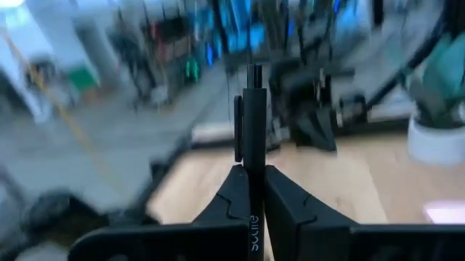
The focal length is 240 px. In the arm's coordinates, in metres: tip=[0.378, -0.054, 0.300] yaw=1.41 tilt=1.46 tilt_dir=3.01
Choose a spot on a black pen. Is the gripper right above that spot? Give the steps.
Black pen: at (251, 138)
Where the gripper would land: (256, 173)
Offset right in the picture ≈ 0.002 m
Offset up in the picture ≈ -0.005 m (measured in the arm's xy plane; from this camera angle, the point appears above the landing spot)
Picture right, in the arm's axes = (cos(yaw), sin(yaw)) = (cos(1.41), sin(1.41)) = (0.160, 0.987)
Picture up, in the arm's axes = (-sin(yaw), cos(yaw)) = (-0.987, 0.160)
Move = offset right × picture right + offset up × picture up = 0.002 × (0.160, 0.987) + (-0.005) × (-0.987, 0.160) = (0.005, 0.001) m
Goal = tip + move = (0.378, -0.054) + (0.005, 0.001) = (0.383, -0.053) m
Distance to move = √(0.005² + 0.001²) = 0.005 m
Lined up (within 0.02 m)? 0.005 < 0.02, so yes
